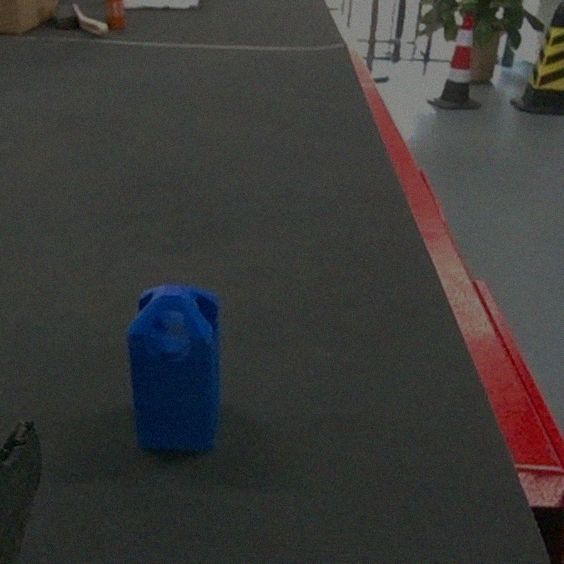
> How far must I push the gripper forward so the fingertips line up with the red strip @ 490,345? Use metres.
Around 0.331 m.
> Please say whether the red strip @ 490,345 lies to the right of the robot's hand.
Yes.
